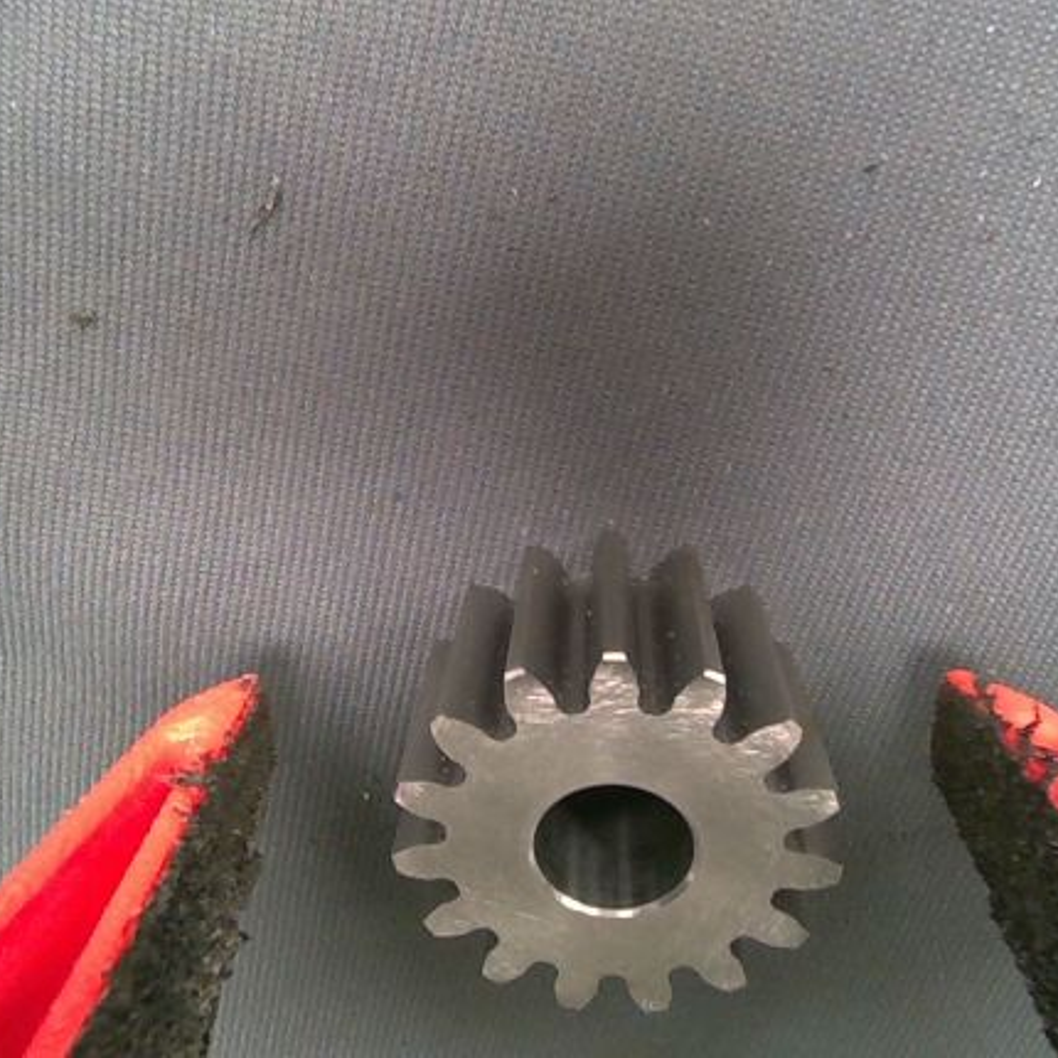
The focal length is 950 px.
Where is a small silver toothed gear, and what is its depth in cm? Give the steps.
Pixel: (653, 739)
Edges: (402, 765), (832, 779)
Span in pixels = √((832 − 402)² + (779 − 765)²) = 430 px
Real span ≈ 3.8 cm
Depth = focal length × real span / span in pixels = 950 × 3.8 / 430 = 8.4 cm
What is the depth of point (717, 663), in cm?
7.9
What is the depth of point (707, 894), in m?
0.08
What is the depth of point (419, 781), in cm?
8.2
